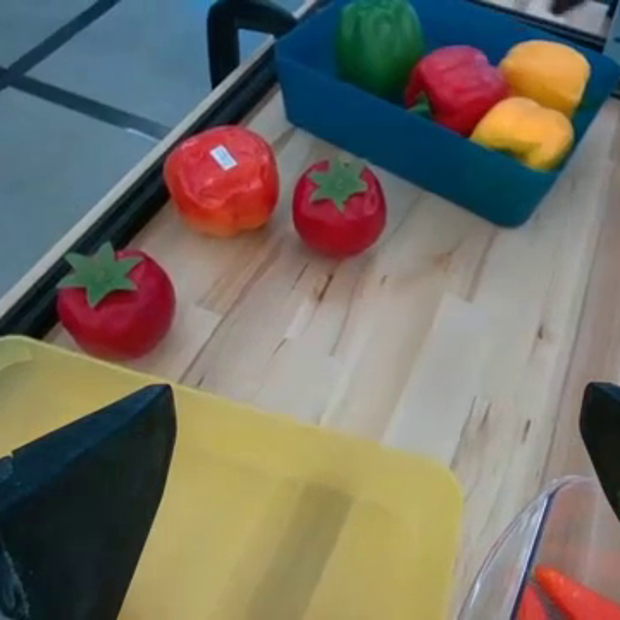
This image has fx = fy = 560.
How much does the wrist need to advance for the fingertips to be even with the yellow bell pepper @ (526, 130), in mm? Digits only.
340
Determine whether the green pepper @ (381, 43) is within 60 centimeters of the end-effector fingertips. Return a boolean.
true
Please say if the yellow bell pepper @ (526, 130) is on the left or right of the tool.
right
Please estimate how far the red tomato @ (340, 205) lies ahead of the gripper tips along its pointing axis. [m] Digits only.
0.275
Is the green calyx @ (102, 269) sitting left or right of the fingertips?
left
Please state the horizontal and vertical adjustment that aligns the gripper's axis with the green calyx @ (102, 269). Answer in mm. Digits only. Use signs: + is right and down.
[-140, 29]
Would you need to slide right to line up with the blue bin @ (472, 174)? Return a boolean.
true
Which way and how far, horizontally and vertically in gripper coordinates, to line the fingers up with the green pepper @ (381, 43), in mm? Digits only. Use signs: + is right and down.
[34, -111]
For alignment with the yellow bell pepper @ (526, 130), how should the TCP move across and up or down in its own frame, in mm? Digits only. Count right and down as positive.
[136, -44]
